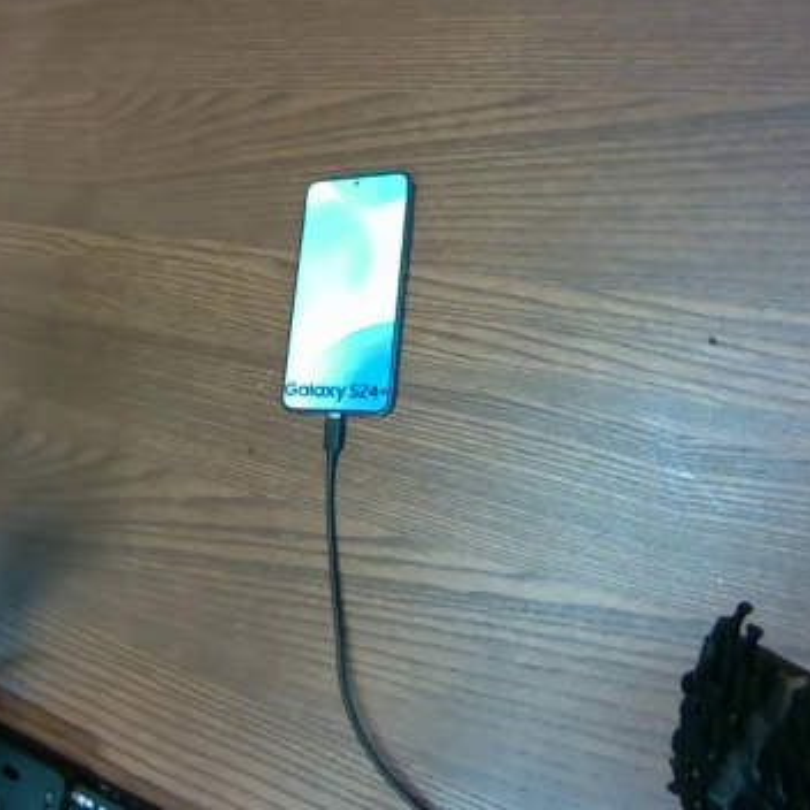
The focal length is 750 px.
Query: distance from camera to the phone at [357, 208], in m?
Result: 0.489 metres from the camera.
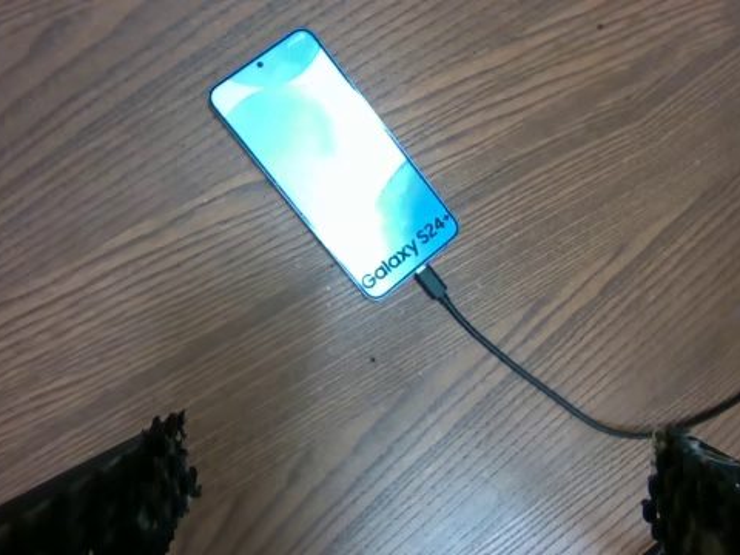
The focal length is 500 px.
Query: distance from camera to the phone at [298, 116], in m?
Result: 0.299 metres from the camera.
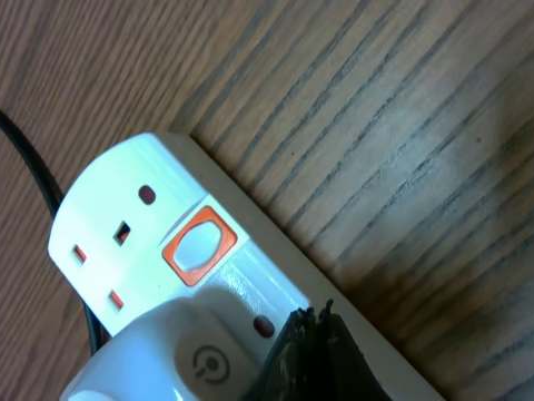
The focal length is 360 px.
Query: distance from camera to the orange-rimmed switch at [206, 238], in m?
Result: 0.108 metres from the camera.
